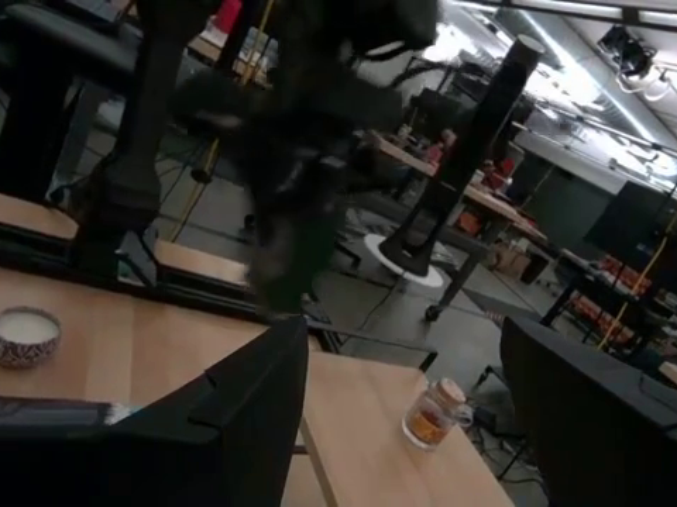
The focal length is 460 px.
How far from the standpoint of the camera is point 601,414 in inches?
2.61

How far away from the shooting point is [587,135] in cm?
487.4

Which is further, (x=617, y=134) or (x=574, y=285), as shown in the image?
(x=617, y=134)

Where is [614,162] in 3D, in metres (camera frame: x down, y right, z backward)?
(-0.976, 2.960, -4.768)

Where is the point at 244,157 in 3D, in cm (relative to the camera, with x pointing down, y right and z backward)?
(-7.0, -6.8, -33.9)

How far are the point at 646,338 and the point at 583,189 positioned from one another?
9.737ft

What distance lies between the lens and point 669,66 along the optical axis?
4.379m

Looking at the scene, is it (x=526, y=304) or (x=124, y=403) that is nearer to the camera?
(x=124, y=403)

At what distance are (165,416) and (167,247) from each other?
78.3 cm

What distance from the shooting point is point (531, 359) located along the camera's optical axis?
8.8 cm

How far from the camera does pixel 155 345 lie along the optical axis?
1.909ft

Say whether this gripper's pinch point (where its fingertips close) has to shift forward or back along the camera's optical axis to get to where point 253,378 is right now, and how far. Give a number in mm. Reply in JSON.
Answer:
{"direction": "back", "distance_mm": 35}

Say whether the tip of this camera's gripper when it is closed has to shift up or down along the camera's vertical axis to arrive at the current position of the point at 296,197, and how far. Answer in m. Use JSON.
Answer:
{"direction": "up", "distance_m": 0.060}

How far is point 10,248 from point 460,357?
284.3 cm

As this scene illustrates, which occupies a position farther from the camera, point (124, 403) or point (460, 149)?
point (460, 149)

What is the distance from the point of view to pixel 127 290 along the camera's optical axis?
2.101 feet

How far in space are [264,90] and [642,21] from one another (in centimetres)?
331.9

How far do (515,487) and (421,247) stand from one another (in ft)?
3.914

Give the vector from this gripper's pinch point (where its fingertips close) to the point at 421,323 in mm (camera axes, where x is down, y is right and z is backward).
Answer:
(472, 567, -3103)

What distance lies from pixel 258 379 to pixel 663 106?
574.2cm

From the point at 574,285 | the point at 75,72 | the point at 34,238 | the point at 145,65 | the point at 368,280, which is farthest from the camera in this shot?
the point at 368,280

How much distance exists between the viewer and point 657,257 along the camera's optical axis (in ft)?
7.048

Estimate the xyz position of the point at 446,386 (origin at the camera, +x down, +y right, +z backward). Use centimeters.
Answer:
(12.2, 9.9, -41.4)

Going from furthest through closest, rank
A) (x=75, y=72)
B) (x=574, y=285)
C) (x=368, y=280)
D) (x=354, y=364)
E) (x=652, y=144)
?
1. (x=652, y=144)
2. (x=368, y=280)
3. (x=574, y=285)
4. (x=75, y=72)
5. (x=354, y=364)

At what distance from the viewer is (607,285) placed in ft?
7.976

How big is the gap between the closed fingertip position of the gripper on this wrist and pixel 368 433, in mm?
325

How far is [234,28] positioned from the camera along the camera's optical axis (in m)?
1.306
